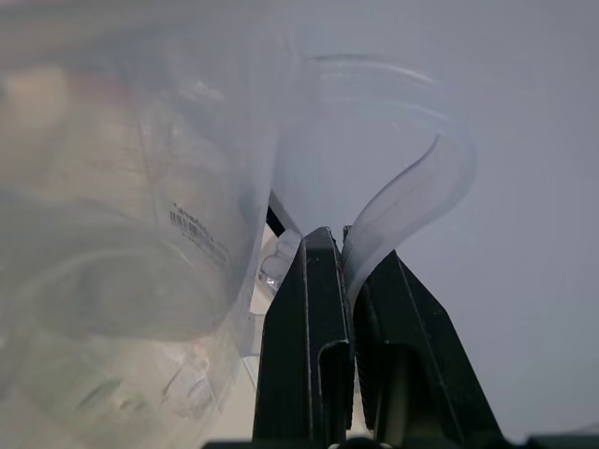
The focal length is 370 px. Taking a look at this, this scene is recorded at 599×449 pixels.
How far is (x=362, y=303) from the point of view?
70 mm

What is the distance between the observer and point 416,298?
2.66 inches

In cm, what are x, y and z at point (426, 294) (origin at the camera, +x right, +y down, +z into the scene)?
(2.4, 1.3, 6.8)

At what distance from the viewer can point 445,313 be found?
0.212 ft

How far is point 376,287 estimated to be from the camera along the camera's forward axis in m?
0.070

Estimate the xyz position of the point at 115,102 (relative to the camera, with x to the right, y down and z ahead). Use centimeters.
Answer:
(-7.3, -5.0, 15.0)

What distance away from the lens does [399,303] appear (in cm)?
6.7

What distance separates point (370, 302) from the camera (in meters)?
0.068

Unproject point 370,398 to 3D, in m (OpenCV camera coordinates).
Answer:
(0.014, 0.032, 0.068)

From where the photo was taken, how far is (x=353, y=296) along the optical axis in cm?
7.1

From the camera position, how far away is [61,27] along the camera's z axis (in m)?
0.147

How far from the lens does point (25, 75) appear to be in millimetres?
149
